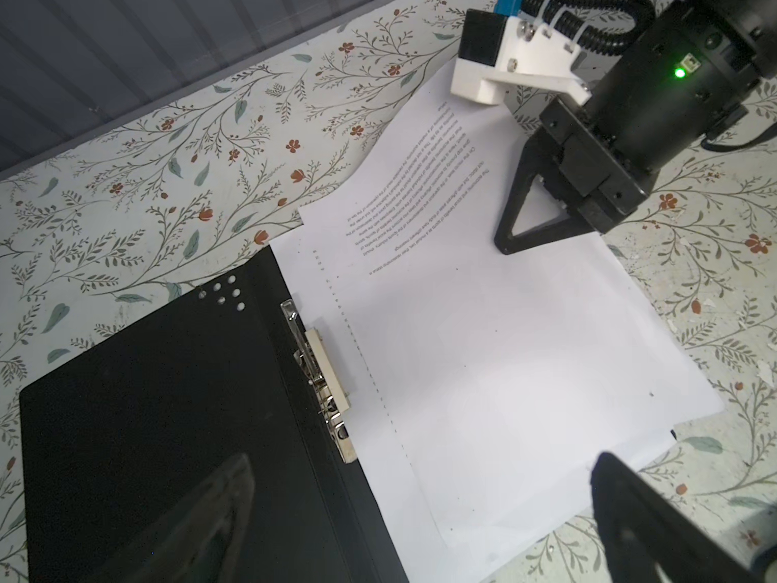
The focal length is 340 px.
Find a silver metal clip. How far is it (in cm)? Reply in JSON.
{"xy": [312, 360], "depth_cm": 28.9}
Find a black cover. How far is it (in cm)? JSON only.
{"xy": [190, 390], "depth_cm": 30.7}
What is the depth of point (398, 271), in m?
0.317
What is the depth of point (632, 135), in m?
0.177
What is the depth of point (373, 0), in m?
0.473
